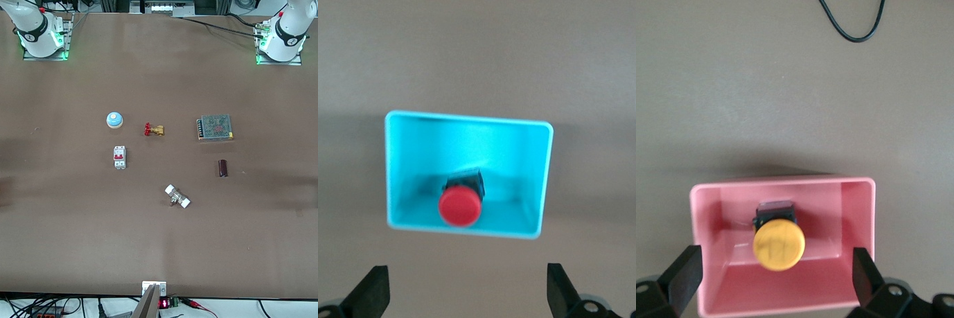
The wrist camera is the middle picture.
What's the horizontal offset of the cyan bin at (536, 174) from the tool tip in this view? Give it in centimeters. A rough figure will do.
6 to the right
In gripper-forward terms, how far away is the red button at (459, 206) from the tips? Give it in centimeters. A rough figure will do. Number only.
7
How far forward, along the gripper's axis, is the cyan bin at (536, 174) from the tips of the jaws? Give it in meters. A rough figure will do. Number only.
0.10
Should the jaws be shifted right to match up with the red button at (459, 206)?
No
